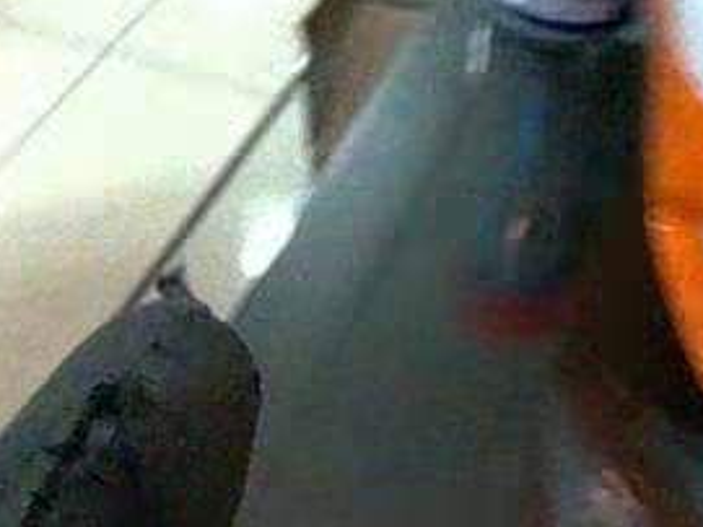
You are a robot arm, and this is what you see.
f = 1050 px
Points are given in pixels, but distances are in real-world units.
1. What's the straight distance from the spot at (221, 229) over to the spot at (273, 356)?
32.1 in
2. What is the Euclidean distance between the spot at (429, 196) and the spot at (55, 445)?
10.6 in
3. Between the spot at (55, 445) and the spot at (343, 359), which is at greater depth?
the spot at (343, 359)
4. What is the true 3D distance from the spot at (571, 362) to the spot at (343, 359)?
2.5 in
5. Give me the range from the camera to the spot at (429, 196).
13.3 in
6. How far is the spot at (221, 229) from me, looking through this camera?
43.5 in
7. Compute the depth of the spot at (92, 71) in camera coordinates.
50.4 in
